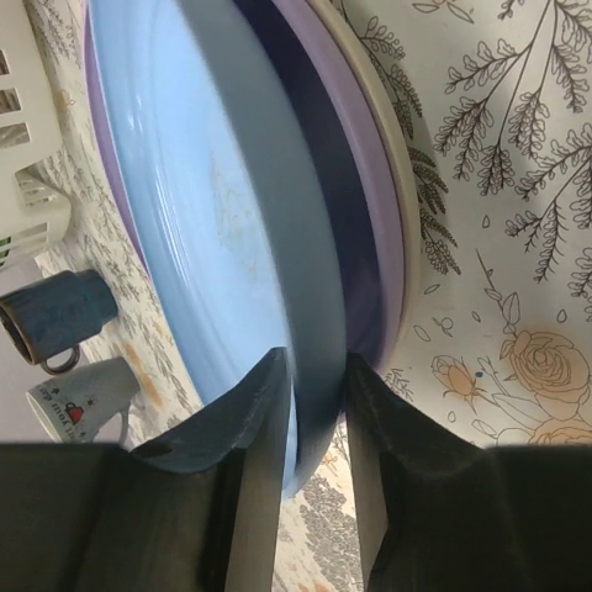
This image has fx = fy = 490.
Would a 0.08 m advance of the gripper leave its fingertips short of the spot where they're even with the purple plate near (90, 67)? yes
are the fingers sitting to the right of the purple plate near (90, 67)? yes
